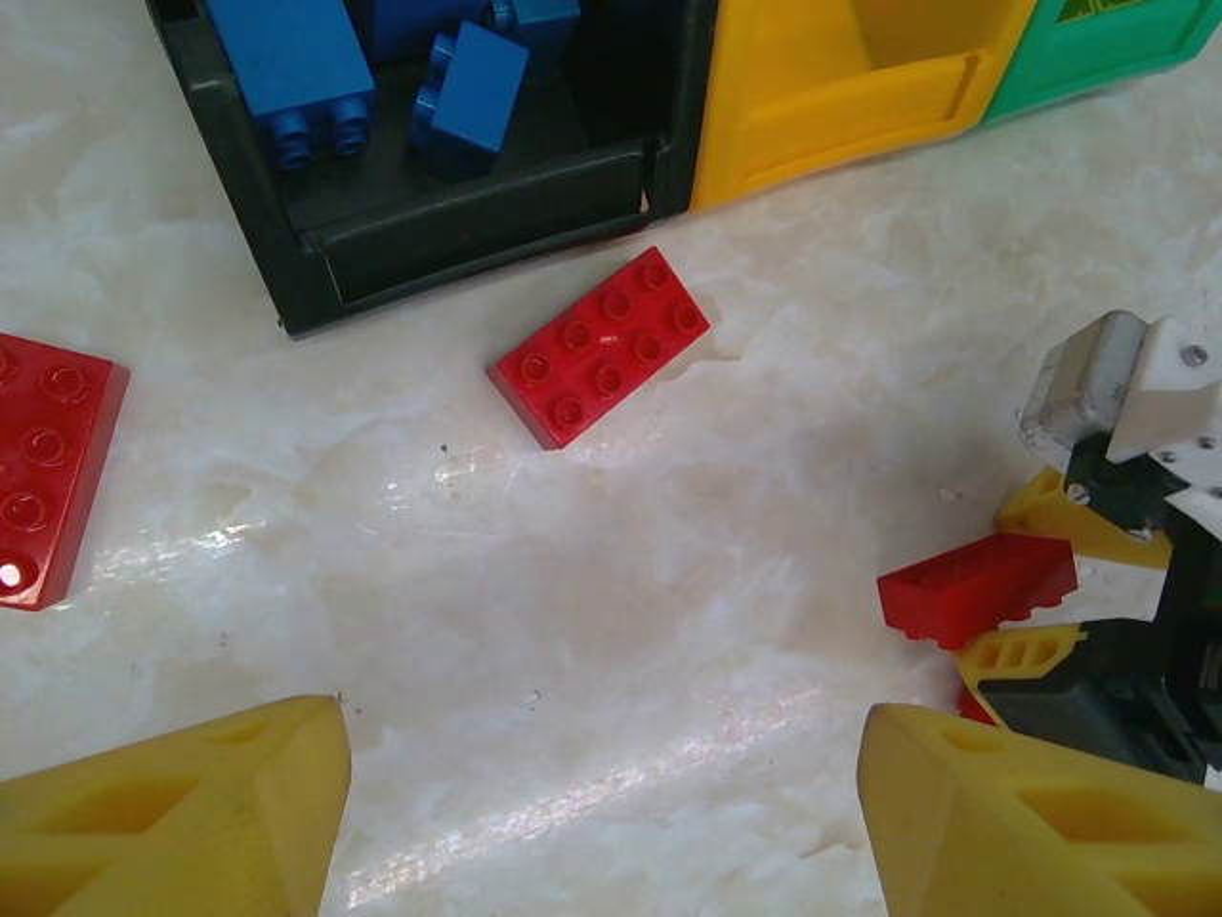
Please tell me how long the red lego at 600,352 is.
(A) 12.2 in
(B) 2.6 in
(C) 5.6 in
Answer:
(B) 2.6 in
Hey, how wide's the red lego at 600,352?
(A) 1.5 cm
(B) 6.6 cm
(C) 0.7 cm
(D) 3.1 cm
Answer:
(D) 3.1 cm
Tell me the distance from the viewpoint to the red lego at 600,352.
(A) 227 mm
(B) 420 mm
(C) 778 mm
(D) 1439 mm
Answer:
(A) 227 mm
